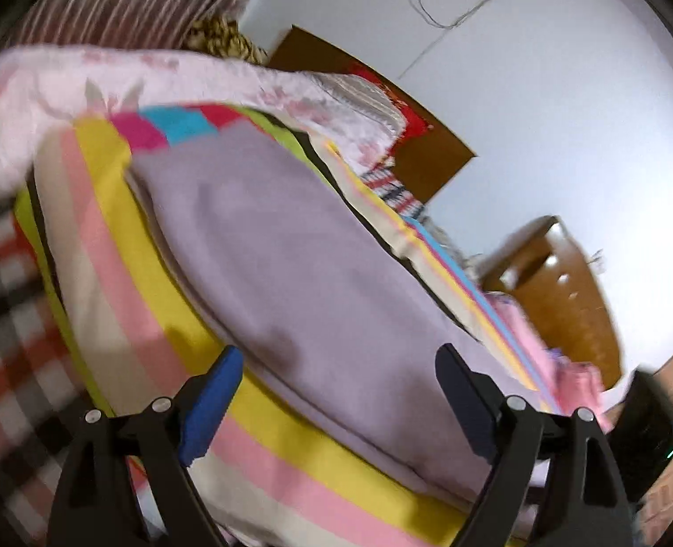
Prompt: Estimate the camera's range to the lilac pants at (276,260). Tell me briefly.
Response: 0.175 metres.

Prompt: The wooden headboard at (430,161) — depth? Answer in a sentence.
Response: I'd say 1.420 metres.

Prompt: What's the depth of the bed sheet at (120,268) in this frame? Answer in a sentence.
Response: I'd say 0.128 metres.

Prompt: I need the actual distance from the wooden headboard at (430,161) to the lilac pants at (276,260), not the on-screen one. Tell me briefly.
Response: Approximately 1.513 metres.

